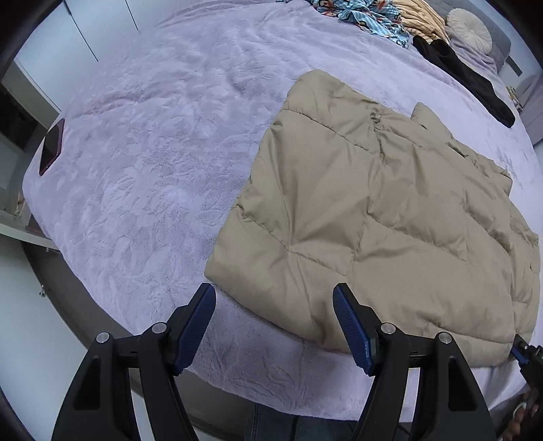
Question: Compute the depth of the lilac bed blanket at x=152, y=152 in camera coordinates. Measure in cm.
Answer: Around 24.1 centimetres.

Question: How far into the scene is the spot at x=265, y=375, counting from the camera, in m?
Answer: Around 0.160 metres.

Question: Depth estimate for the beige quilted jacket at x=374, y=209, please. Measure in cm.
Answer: Around 16.0 centimetres.

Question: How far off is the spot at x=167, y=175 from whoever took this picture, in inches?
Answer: Around 9.2 inches.

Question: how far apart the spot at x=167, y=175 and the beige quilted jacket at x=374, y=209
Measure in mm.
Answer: Around 234 millimetres.

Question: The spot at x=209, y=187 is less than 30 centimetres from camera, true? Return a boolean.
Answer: True

